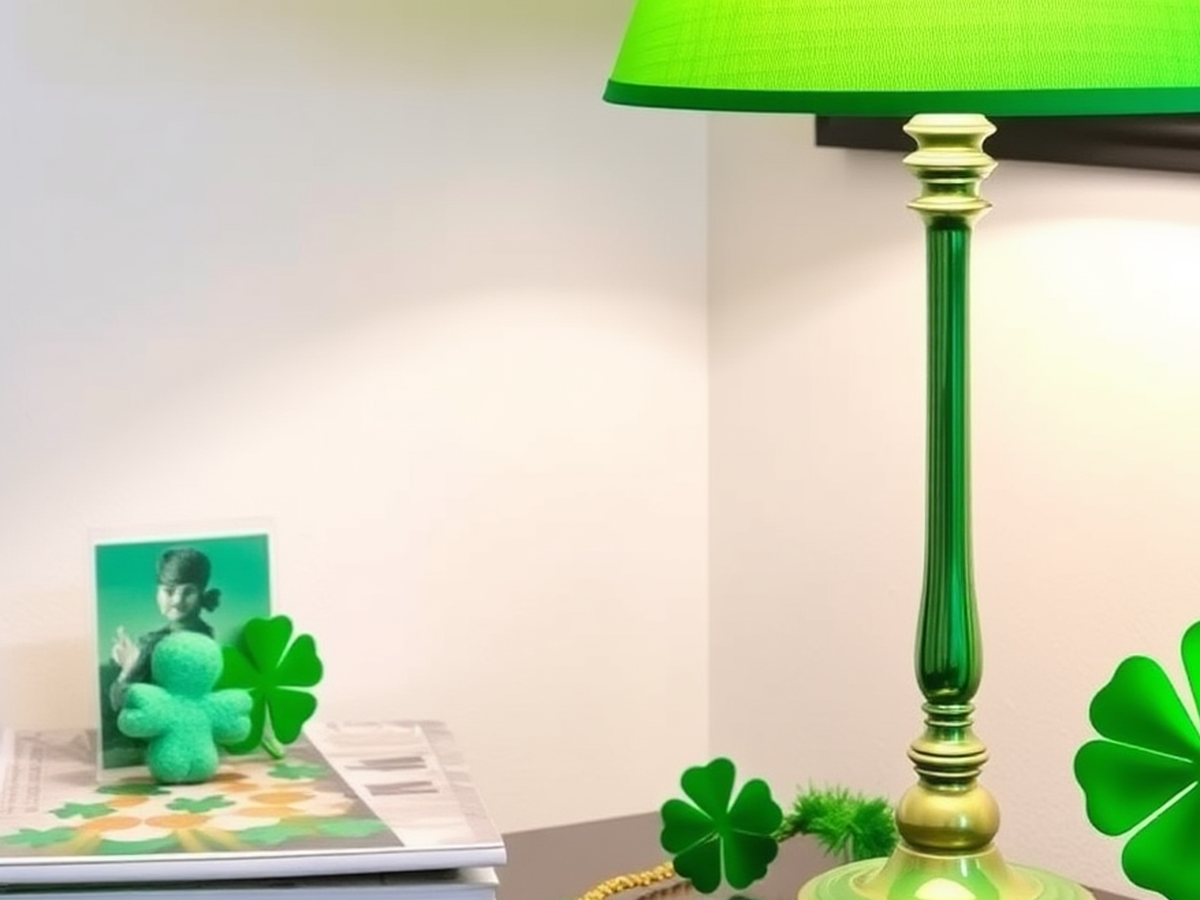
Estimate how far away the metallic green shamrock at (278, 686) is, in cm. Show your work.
Opposite edges: (277, 615), (277, 758)
True span ≈ 6.9 cm
Span in the image = 758 − 615 = 143 px
Focal length ≈ 4630 px
Distance from the camera = focal length × true span ÷ span in the image = 4630 × 6.9 ÷ 143 = 223.4 cm
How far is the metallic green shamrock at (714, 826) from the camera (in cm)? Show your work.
Opposite edges: (715, 758), (715, 891)
True span ≈ 6.0 cm
Span in the image = 891 − 758 = 133 px
Distance from the camera = focal length × true span ÷ span in the image = 4630 × 6.0 ÷ 133 = 208.9 cm
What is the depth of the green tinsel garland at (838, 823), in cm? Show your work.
Opposite edges: (787, 813), (896, 842)
True span ≈ 5.4 cm
Span in the image = √((896 − 787)² + (842 − 813)²) = 113 px
Distance from the camera = focal length × true span ÷ span in the image = 4630 × 5.4 ÷ 113 = 221.3 cm
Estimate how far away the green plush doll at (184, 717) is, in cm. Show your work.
Opposite edges: (213, 641), (129, 739)
True span ≈ 6.1 cm
Span in the image = √((213 − 129)² + (739 − 641)²) = 129 px
Distance from the camera = focal length × true span ÷ span in the image = 4630 × 6.1 ÷ 129 = 218.9 cm
